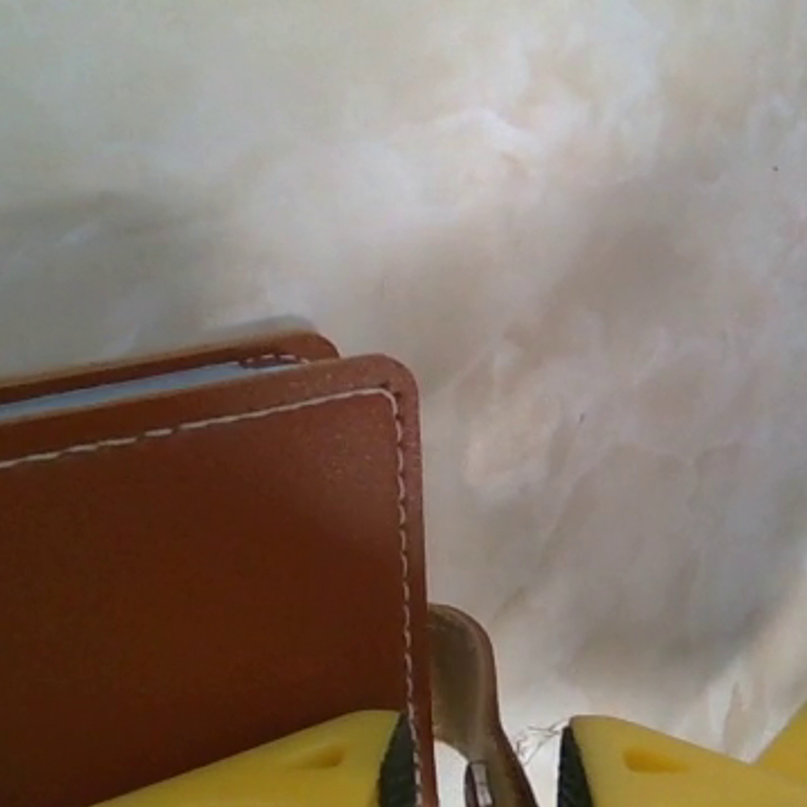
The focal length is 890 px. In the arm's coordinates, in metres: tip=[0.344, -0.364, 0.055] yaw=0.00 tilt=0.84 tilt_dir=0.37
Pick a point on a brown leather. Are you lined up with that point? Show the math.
Brown leather: pixel (48, 614)
Spot straight below the gripper: (430, 725)
Error right in the picture ≈ -0.038 m
Error up in the picture ≈ 0.022 m
Picture right, in the arm's axes = (cos(yaw), sin(yaw)) = (cos(0.00), sin(0.00)) = (1.000, 0.000)
Picture up, in the arm's axes = (-sin(yaw), cos(yaw)) = (0.000, 1.000)
Move = error right × picture right + error up × picture up = -0.038 × (1.000, 0.000) + 0.022 × (0.000, 1.000) = (-0.038, 0.022) m
Goal = tip + move = (0.344, -0.364) + (-0.038, 0.022) = (0.306, -0.342) m
Distance to move = √((-0.038)² + 0.022²) = 0.044 m
Lined up (within 0.02 m)? 0.044 ≥ 0.02, so no
